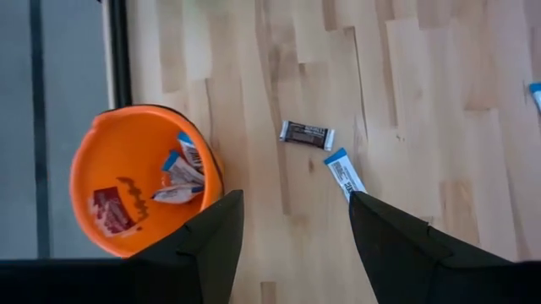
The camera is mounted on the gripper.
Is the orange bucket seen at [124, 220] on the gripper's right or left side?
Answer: Left
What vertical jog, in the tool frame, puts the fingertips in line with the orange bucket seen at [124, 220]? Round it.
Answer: Down 14 cm
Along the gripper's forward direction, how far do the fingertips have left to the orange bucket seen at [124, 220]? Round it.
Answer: Approx. 20 cm
